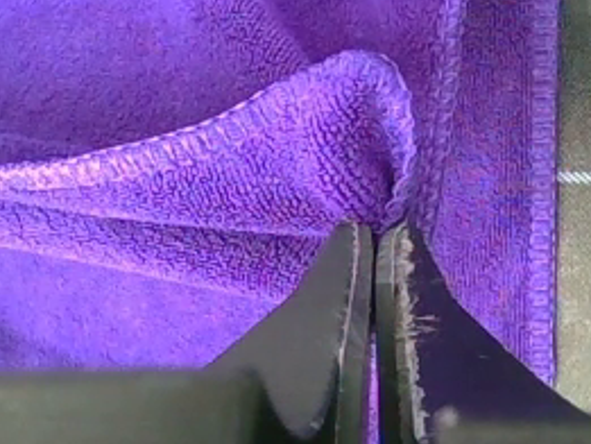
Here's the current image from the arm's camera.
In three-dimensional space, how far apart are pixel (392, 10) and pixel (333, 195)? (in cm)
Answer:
8.3 centimeters
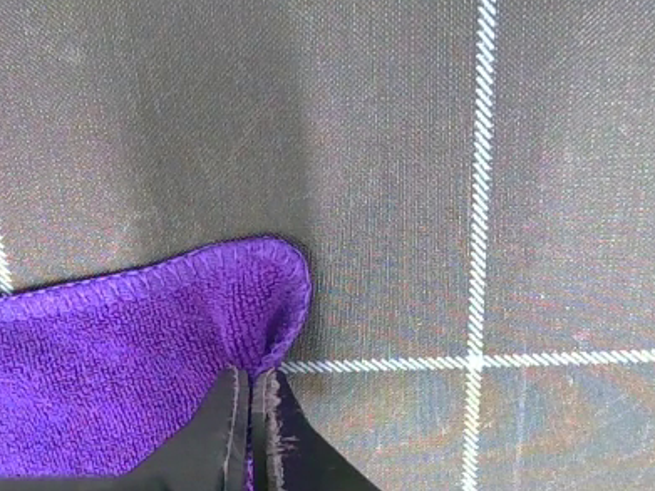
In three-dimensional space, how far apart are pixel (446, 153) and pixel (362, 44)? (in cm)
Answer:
2.7 centimeters
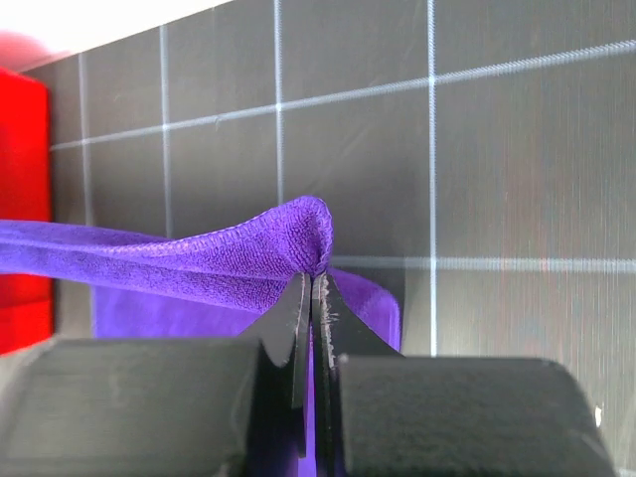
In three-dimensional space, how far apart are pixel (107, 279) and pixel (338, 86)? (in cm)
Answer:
17.8 centimeters
